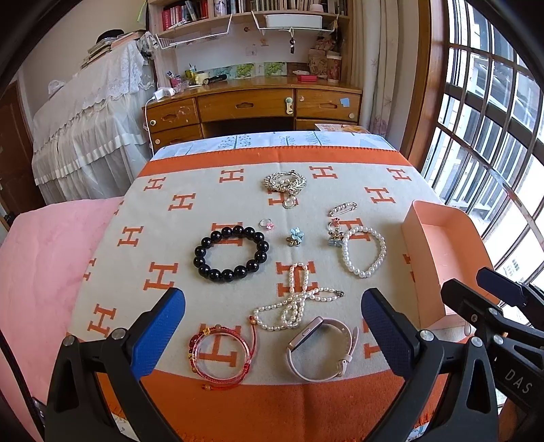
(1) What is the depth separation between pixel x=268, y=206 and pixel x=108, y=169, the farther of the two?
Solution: 28 in.
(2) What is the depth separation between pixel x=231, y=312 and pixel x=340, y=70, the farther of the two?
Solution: 26 in.
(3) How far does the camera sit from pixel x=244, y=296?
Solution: The depth is 9 in.
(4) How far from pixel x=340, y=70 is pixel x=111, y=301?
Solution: My estimate is 53 in.
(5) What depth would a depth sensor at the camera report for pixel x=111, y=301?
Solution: 8 in from the camera.
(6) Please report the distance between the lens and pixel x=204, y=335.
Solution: Pixel x=204, y=335 sits about 7 in away.
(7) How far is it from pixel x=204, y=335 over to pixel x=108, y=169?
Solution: I get 55 in.
